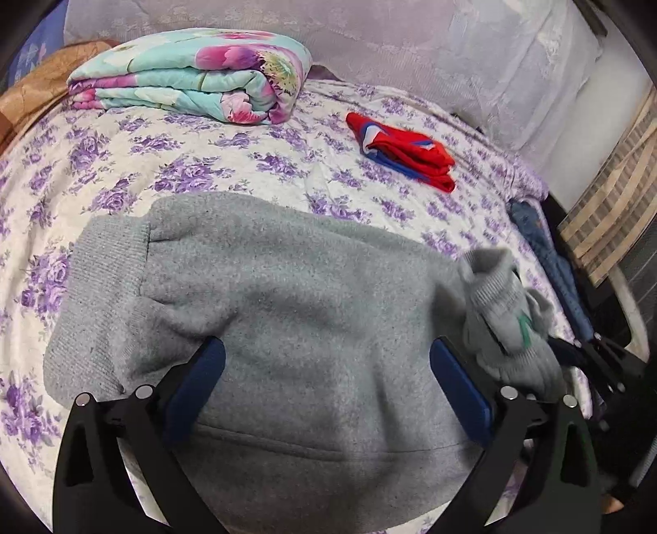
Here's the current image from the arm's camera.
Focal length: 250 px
Where along the depth axis is the surface at 310,247, counting from the camera? Use centimeters. Format: JSON
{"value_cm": 14.9}
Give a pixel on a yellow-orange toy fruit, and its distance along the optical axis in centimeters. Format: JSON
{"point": null, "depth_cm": null}
Which is nearer to us in this shot, the bed located at 246,156 or the surface at 195,397? Format: JSON
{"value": "surface at 195,397"}
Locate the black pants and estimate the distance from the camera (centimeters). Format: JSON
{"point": null, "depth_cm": null}
More than 5.2 cm between the camera and the surface at 145,265? Format: JSON
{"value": true}
Do you have the grey pants in sight? Format: JSON
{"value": true}
